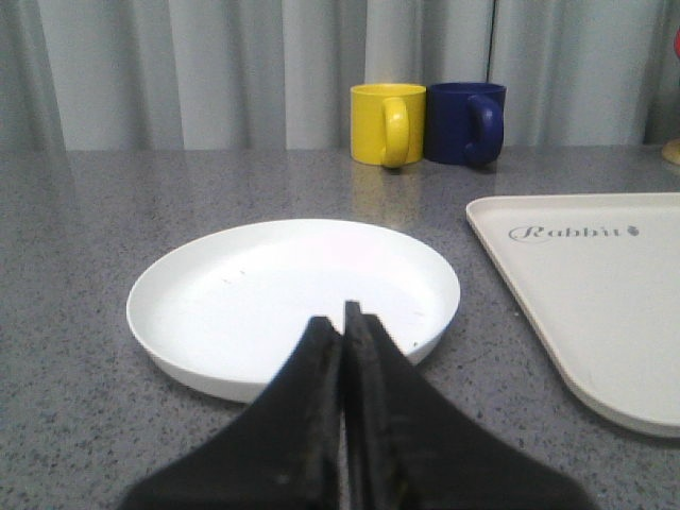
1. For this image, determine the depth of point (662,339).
Approximately 27.1 centimetres.
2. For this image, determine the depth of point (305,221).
Approximately 39.1 centimetres.
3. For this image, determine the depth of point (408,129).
Approximately 55.0 centimetres.
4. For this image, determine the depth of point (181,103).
Approximately 66.7 centimetres.
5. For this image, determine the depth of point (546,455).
Approximately 20.5 centimetres.
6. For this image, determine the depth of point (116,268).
Approximately 36.7 centimetres.
